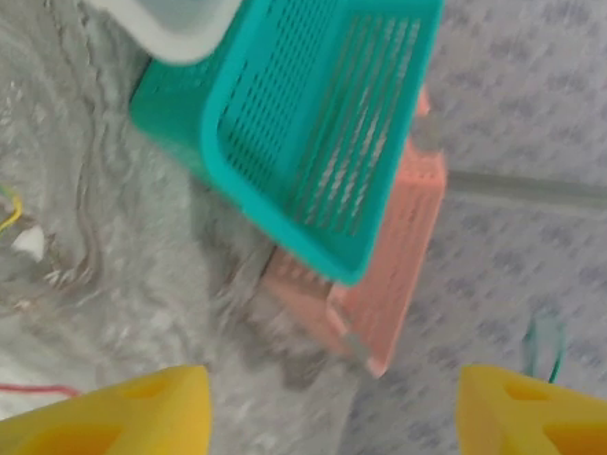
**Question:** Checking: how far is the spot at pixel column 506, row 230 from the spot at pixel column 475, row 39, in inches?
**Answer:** Approx. 14 inches.

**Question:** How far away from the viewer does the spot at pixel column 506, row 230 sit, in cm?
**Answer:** Approx. 89 centimeters.

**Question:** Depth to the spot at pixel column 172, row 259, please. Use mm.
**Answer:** Approx. 427 millimeters.

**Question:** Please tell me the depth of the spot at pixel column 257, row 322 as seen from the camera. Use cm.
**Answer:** Approx. 55 centimeters.

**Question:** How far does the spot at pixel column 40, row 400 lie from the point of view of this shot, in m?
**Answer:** Approx. 0.35 meters.

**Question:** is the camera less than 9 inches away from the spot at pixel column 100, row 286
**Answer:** No.

